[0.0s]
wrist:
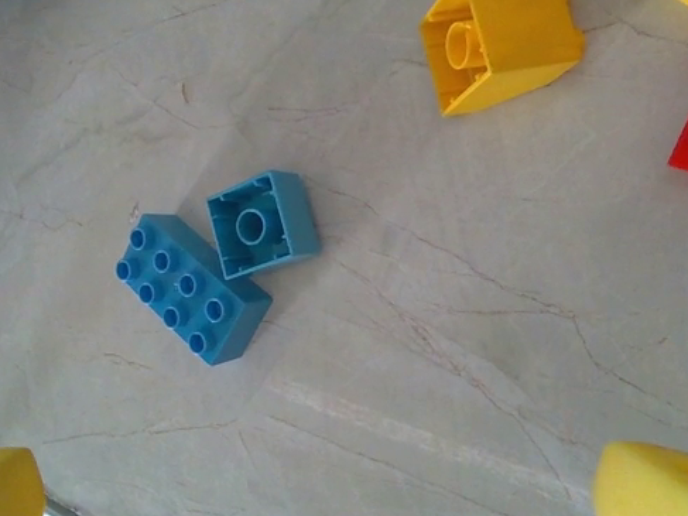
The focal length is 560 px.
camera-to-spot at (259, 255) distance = 20.8cm
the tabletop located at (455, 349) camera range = 18.9cm
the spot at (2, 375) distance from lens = 30.9cm
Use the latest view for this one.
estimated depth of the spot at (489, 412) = 18.5cm
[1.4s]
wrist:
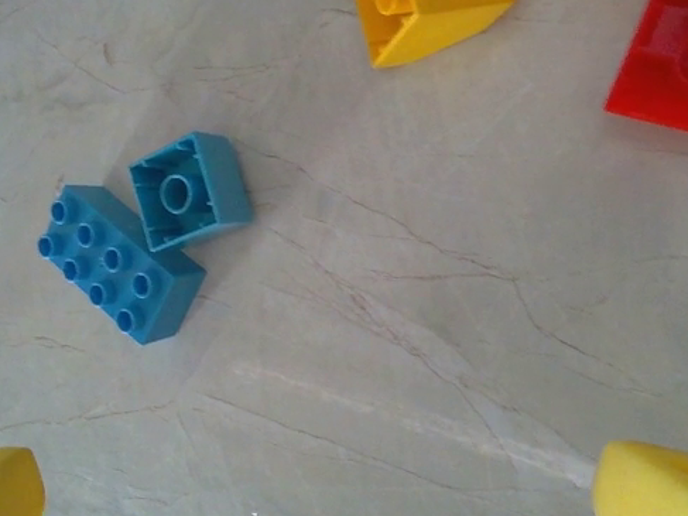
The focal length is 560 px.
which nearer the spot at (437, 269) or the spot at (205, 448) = The spot at (437, 269)
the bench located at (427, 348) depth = 17.5cm
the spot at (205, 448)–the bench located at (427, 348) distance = 10.1cm
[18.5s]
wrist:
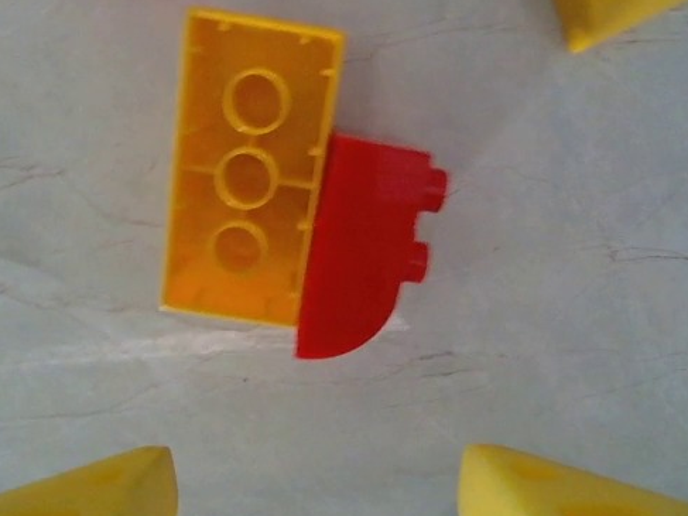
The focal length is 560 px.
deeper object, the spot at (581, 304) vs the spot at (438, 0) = The spot at (581, 304)
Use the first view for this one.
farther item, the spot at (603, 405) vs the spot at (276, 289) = The spot at (276, 289)
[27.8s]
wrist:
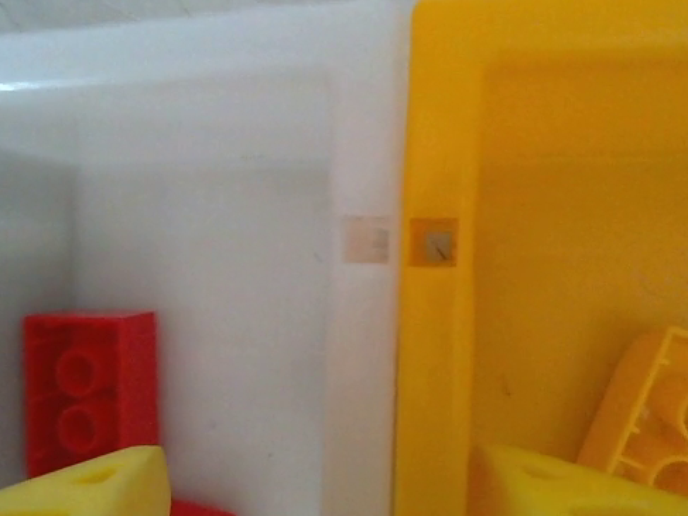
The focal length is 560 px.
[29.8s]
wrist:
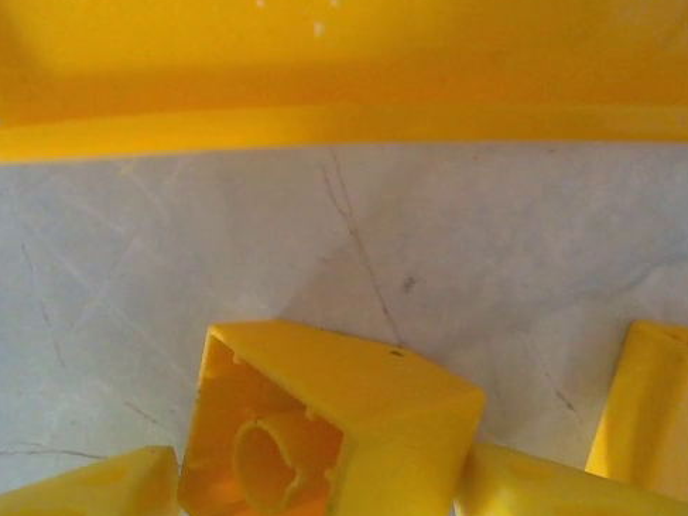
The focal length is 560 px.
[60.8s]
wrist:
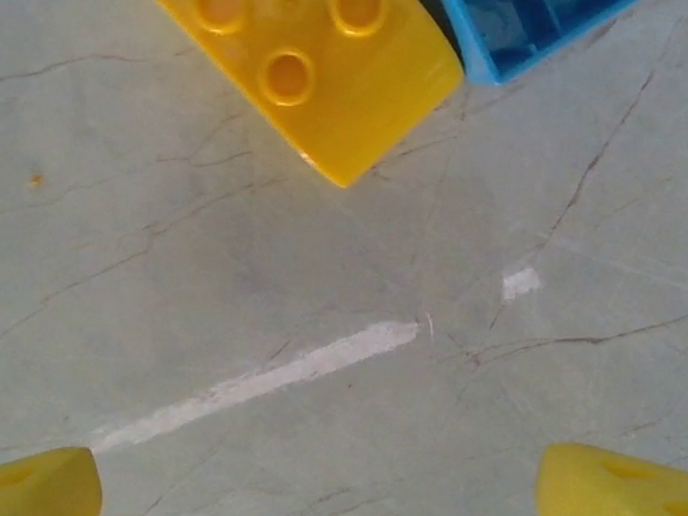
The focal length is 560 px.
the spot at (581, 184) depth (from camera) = 12.2cm
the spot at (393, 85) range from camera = 9.9cm
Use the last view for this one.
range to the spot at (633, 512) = 6.9cm
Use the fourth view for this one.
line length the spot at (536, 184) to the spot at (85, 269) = 13.2cm
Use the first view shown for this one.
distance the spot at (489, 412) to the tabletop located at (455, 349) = 2.3cm
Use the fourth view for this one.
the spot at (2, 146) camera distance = 13.1cm
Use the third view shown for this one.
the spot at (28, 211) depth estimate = 13.7cm
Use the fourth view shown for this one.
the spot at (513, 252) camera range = 14.5cm
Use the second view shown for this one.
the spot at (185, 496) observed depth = 22.0cm
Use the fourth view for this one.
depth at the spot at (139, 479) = 7.7cm
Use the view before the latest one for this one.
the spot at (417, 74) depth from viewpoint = 8.4cm
